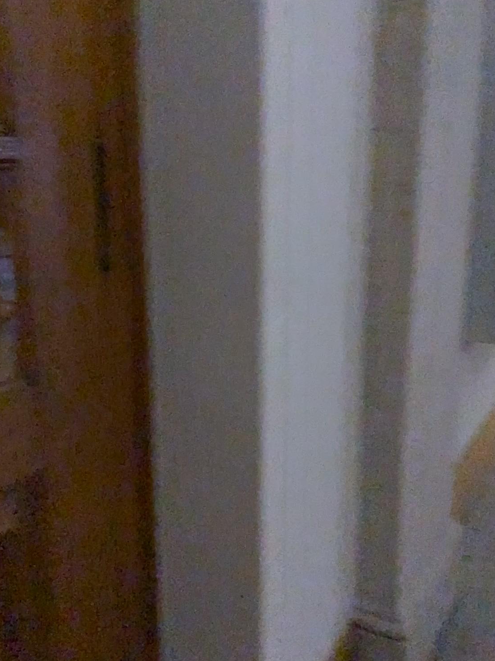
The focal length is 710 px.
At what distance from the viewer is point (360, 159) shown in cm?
156

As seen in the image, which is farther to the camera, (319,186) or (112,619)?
(112,619)

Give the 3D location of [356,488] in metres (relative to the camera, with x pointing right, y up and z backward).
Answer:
(0.28, -0.40, -1.80)

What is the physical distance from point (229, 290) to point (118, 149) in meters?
0.30

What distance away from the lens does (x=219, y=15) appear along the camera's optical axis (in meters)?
1.15

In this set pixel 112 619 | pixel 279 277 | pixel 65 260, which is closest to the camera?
pixel 65 260

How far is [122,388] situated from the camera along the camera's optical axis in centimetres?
129

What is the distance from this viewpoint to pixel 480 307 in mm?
2723

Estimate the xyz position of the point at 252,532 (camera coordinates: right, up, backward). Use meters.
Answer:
(0.01, -0.39, -1.37)

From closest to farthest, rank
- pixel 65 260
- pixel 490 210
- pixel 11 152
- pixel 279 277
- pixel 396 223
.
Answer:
pixel 11 152 → pixel 65 260 → pixel 279 277 → pixel 396 223 → pixel 490 210

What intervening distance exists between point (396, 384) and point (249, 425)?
585mm

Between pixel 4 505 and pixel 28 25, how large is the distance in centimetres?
73

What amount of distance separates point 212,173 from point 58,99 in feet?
0.90

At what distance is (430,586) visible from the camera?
2.30 m

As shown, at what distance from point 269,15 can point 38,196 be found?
0.49 metres

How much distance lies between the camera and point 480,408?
377 cm

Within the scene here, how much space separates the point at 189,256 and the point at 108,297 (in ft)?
0.53

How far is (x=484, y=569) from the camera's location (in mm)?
2455

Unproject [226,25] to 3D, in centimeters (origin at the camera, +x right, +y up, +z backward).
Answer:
(-3, 49, -115)

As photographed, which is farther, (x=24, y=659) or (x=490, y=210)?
(x=490, y=210)

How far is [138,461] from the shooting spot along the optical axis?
143 centimetres

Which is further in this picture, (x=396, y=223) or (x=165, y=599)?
(x=396, y=223)

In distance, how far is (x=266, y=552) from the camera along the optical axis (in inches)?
57.8
